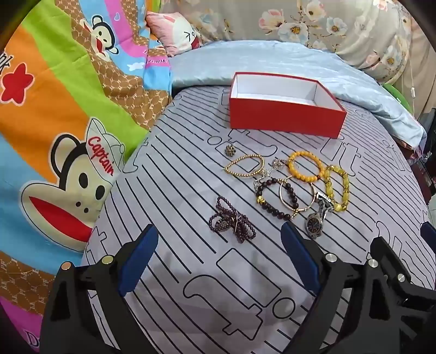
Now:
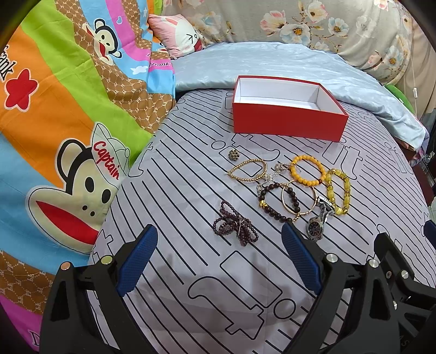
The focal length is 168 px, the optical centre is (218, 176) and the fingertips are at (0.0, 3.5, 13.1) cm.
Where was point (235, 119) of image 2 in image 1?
[231, 115]
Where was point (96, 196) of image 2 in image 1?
[90, 192]
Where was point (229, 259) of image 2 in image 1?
[226, 256]
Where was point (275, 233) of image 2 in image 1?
[273, 230]
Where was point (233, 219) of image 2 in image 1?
[230, 215]
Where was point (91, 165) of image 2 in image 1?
[85, 160]
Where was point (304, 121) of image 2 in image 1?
[302, 117]
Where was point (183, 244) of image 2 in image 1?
[178, 241]
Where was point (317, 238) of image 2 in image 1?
[316, 235]
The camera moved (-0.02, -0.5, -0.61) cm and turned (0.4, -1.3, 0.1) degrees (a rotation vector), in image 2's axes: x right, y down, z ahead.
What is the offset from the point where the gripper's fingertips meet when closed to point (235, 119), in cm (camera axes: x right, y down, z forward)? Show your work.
Same point in image 1: (231, 115)
Lens distortion: small
Corrected for the turn = (231, 115) rotated by (-0.4, 1.3, -0.1) degrees = (235, 116)
Disparity in y = 116 - 119 = -3 px, too small to triangulate
Estimated depth ~ 29.7 cm
Right of the camera ~ 3.1 cm
Down from the camera ~ -10.5 cm
Offset = (right, down, depth) - fingertips = (3.1, -10.5, 29.7) - (0.0, 3.5, 13.1) = (3.1, -14.0, 16.6) cm
Between the fingers? no
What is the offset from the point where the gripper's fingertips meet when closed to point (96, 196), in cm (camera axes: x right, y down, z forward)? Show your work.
Same point in image 1: (90, 192)
Lens distortion: too large to triangulate
Estimated depth ~ 21.8 cm
Right of the camera ~ -19.7 cm
Down from the camera ~ 3.1 cm
Offset = (right, down, depth) - fingertips = (-19.7, 3.1, 21.8) - (0.0, 3.5, 13.1) = (-19.7, -0.4, 8.7) cm
Between the fingers? no
